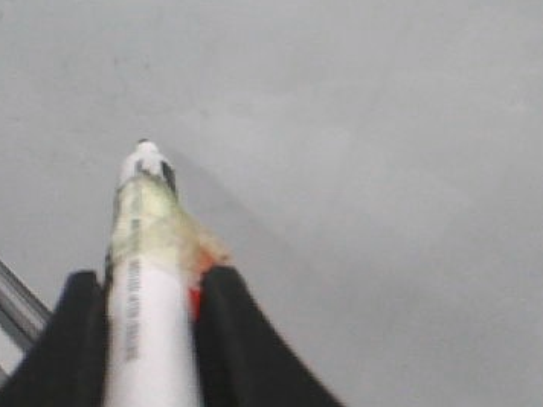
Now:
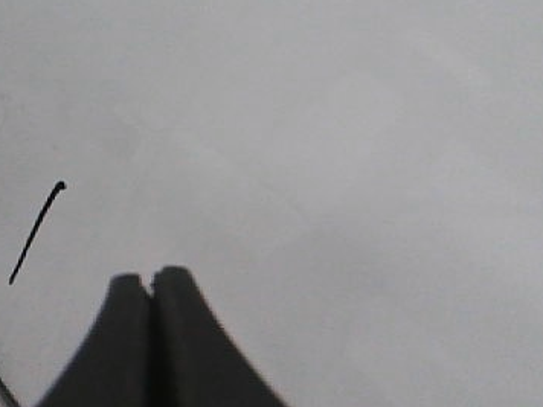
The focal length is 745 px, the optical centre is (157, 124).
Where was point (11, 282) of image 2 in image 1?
hidden
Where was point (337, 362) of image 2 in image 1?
out of view
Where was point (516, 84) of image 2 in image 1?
out of view
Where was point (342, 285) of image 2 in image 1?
out of view
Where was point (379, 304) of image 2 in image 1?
out of view
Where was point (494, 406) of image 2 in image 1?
out of view
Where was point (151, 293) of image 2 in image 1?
on the gripper
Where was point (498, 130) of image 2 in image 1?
out of view
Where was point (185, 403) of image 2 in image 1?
on the gripper
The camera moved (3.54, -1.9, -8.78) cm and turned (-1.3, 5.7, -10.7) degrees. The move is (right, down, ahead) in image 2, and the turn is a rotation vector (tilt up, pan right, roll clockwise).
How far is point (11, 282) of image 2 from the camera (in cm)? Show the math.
In image 1: hidden, so can't triangulate
Depth by eye ~ 34.7 cm
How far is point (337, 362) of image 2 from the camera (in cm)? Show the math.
In image 1: out of view, so can't triangulate
Depth by eye ~ 23.0 cm
